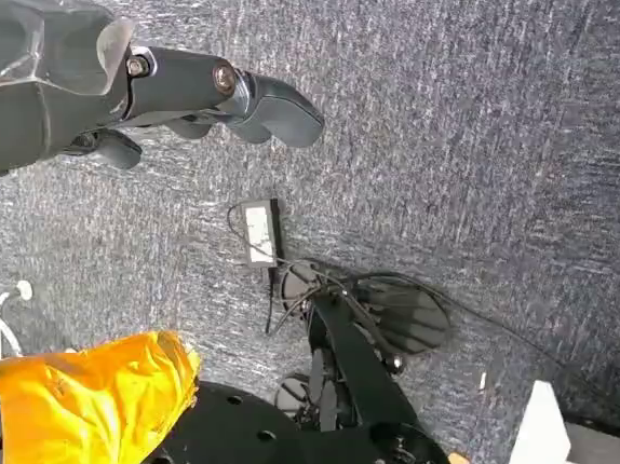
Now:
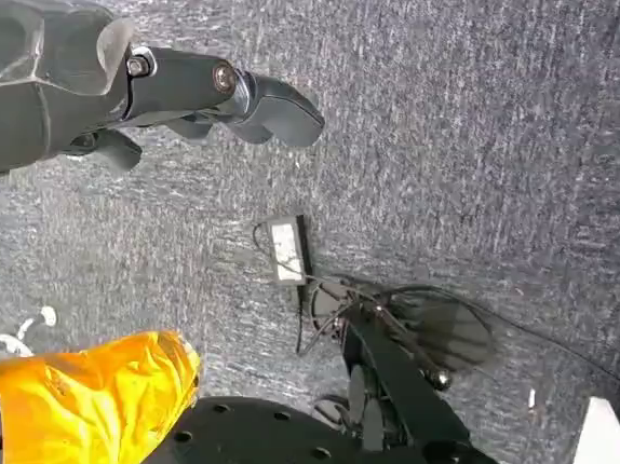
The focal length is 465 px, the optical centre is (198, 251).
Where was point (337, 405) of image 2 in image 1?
[302, 383]
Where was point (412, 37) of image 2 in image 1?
[389, 25]
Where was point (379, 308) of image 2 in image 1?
[345, 292]
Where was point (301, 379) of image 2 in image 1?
[270, 357]
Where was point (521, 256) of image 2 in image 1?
[480, 246]
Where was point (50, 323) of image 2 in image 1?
[26, 297]
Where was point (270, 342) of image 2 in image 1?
[241, 322]
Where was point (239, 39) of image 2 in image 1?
[219, 18]
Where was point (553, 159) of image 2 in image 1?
[516, 153]
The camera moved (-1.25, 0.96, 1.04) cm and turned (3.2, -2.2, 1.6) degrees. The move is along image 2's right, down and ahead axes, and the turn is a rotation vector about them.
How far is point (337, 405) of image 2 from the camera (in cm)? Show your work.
Same point in image 1: (302, 383)
Lens distortion: small
Corrected for the turn = (302, 383) rotated by (-3.2, 2.2, -1.6) degrees = (327, 410)
Parallax in x = 327 - 337 = -10 px
Pixels from centre = 327 - 198 = 129 px
Depth = (focal length * move right - pixels from centre * move ahead) / parallax = (465 * (-1.25) - 129 * 1.04) / (-10) = (-581.25 - 134.16) / (-10) = -715.41 / (-10) = 71.5 cm
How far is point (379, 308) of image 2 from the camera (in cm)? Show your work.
Same point in image 1: (345, 292)
Lens distortion: small
Corrected for the turn = (345, 292) rotated by (-3.2, 2.2, -1.6) degrees = (367, 315)
Parallax in x = 367 - 379 = -12 px
Pixels from centre = 367 - 198 = 169 px
Depth = (focal length * move right - pixels from centre * move ahead) / parallax = (465 * (-1.25) - 169 * 1.04) / (-12) = (-581.25 - 175.76) / (-12) = -757.01 / (-12) = 63.1 cm
